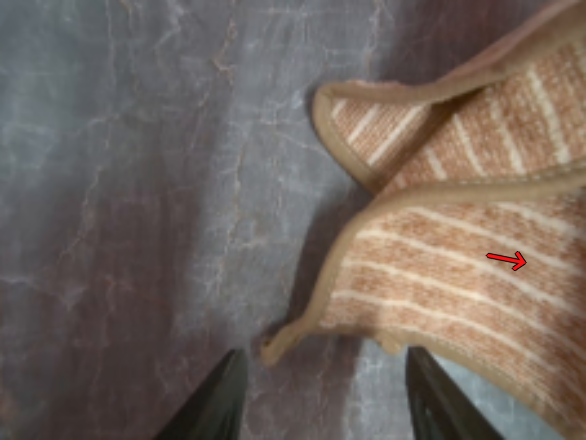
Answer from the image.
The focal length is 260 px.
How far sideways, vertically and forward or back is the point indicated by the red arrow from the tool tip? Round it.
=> Right: 8 cm; up: 2 cm; forward: 2 cm.
